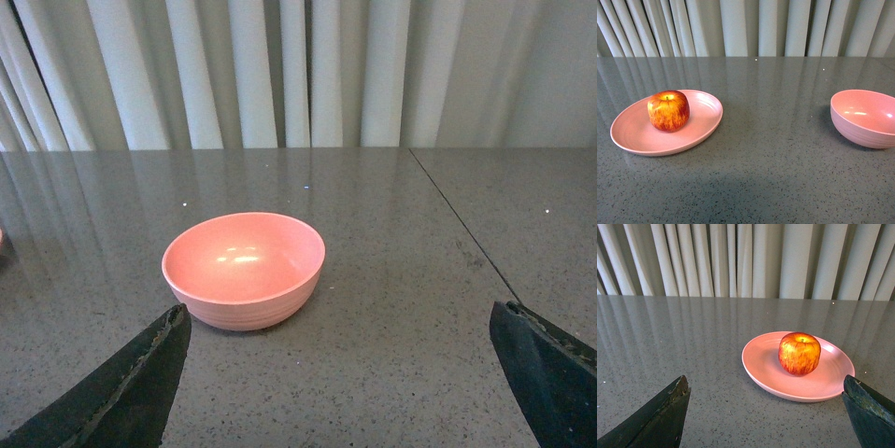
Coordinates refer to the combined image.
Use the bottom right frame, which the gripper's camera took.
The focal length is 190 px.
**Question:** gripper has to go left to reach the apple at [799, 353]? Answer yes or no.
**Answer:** no

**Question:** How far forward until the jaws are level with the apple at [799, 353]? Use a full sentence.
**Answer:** Only counting the approach direction, the apple at [799, 353] is forward of the fingertip plane by 6.4 inches.

